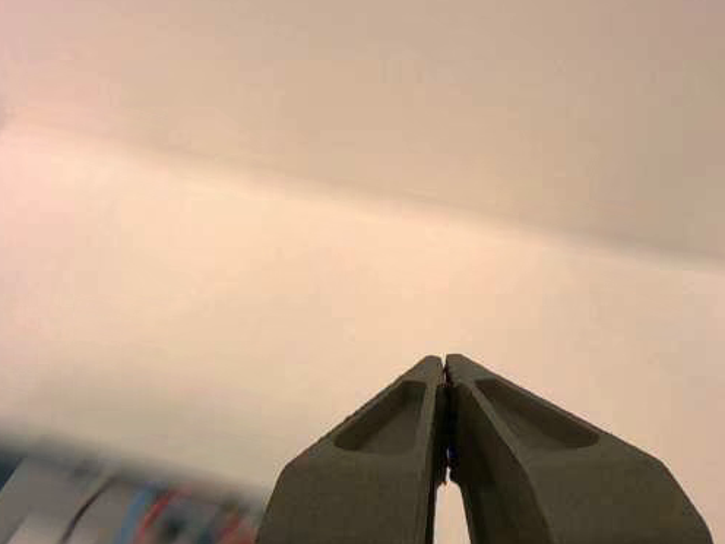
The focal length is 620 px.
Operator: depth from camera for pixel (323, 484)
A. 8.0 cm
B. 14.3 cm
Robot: A
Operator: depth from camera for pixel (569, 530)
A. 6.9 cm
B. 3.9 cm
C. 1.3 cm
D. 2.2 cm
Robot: A
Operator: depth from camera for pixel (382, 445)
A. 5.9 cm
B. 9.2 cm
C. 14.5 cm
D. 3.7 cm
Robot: B
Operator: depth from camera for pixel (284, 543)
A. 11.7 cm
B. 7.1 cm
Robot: B
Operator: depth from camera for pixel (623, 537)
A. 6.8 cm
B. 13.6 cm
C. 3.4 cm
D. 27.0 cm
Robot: A
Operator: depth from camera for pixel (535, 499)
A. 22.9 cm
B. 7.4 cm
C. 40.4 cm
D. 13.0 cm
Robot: B
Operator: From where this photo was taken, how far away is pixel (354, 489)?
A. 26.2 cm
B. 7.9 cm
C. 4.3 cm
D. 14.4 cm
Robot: B
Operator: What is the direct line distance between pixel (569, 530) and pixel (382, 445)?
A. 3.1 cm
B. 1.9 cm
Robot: A
